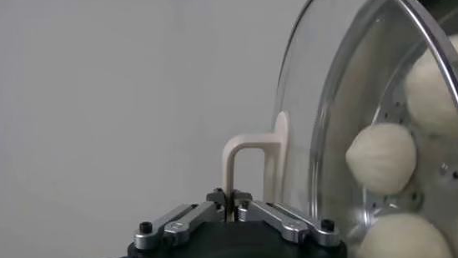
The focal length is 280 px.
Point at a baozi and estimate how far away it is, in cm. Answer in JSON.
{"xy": [382, 157], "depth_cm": 27.5}
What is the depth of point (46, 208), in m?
0.634
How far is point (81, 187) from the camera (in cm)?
62.1
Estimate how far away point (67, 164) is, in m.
0.614
